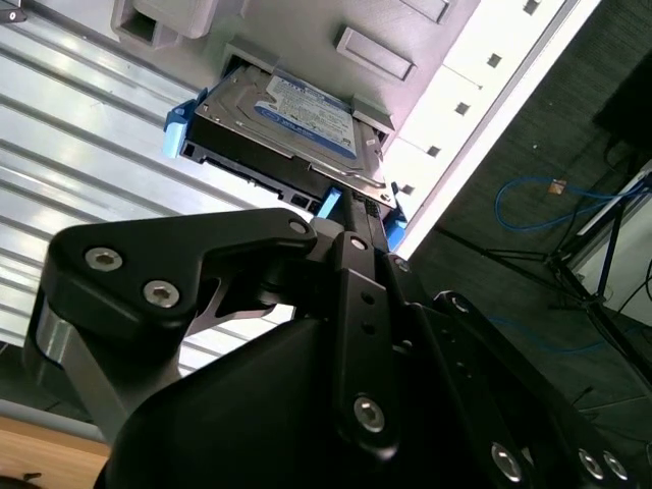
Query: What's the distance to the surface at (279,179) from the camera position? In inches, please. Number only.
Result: 7.3
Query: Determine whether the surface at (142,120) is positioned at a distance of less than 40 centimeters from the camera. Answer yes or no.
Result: Yes
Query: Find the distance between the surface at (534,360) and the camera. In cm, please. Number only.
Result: 162.3
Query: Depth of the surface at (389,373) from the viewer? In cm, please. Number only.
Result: 7.6
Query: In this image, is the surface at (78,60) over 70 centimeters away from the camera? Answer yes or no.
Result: No
